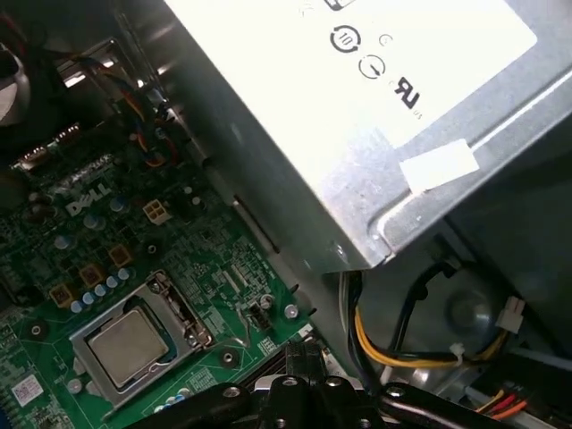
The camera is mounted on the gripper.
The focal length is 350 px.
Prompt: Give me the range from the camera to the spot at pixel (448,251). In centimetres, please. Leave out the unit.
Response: 21.7

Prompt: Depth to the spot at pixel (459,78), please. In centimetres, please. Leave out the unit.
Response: 7.1

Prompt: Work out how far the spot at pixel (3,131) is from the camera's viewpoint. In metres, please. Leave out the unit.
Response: 0.148

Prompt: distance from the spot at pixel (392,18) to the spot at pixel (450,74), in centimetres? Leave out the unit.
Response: 1.7

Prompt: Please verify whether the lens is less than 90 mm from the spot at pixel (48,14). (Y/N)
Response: N

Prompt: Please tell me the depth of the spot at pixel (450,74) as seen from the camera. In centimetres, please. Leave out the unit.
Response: 7.1

